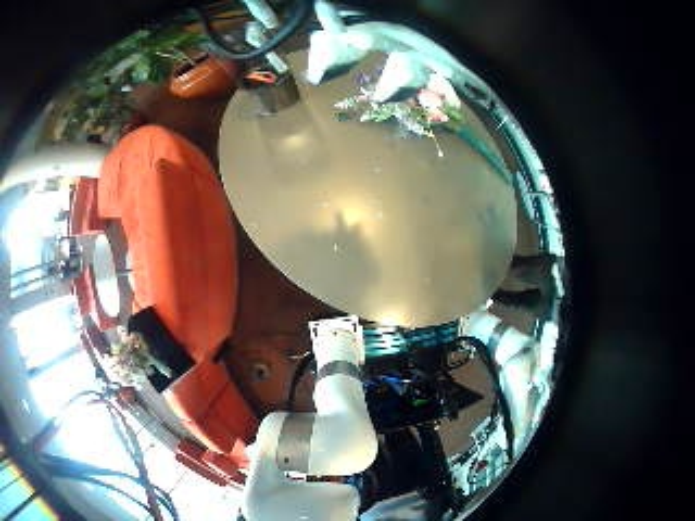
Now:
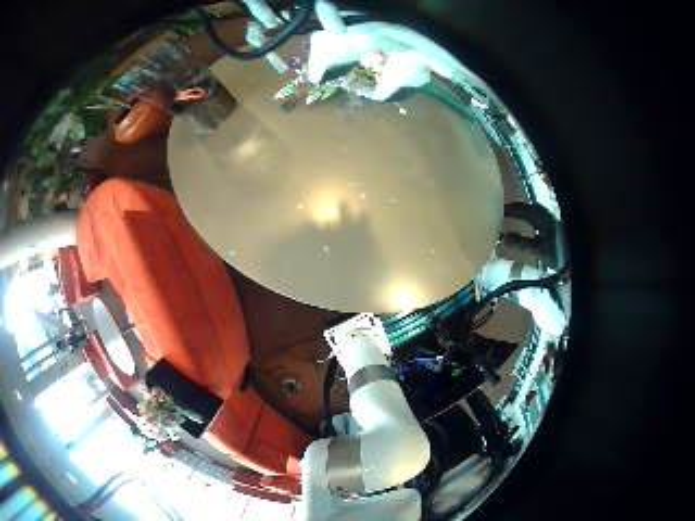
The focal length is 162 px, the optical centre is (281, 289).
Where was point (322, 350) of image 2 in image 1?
[300, 348]
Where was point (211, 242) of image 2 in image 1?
[238, 210]
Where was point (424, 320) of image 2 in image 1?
[402, 342]
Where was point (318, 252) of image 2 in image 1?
[329, 249]
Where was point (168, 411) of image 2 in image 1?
[139, 358]
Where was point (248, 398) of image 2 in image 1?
[218, 370]
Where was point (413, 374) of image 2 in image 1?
[377, 389]
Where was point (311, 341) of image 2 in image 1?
[293, 336]
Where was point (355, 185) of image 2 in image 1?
[375, 203]
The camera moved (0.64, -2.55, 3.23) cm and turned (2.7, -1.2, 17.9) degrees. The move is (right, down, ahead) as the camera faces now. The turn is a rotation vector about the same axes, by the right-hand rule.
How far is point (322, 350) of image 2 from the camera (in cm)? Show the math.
In image 1: (300, 348)
Lens distortion: small
With the camera's turn undone = (300, 348) rotated by (-2.7, 1.2, -17.9) degrees = (323, 347)
Disparity in y = 347 − 350 = -3 px, too small to triangulate
Estimated depth ≈ 112.2 cm
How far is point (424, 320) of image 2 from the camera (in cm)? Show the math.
In image 1: (402, 342)
Lens distortion: too large to triangulate
Estimated depth ≈ 32.5 cm
